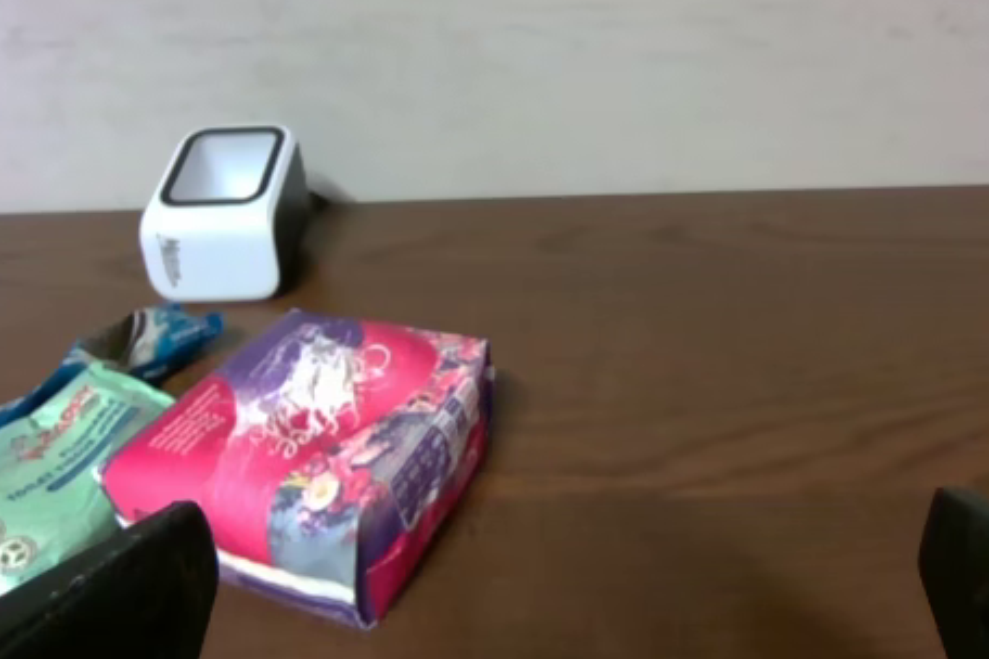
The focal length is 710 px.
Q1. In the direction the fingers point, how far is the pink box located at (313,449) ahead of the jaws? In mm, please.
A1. around 152 mm

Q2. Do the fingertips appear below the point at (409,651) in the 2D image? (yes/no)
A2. no

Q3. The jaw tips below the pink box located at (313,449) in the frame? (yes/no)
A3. yes

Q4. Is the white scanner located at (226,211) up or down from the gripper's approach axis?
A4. down

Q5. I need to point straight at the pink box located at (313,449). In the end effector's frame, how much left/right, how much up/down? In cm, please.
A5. left: 9.5 cm / down: 9.3 cm

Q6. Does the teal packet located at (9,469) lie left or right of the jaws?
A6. left

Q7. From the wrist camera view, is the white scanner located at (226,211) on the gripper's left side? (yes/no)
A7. yes

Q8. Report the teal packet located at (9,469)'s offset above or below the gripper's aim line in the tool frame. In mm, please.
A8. down: 111 mm

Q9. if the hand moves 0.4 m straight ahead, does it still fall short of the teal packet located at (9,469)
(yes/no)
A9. no

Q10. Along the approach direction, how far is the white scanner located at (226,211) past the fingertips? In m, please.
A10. around 0.355 m

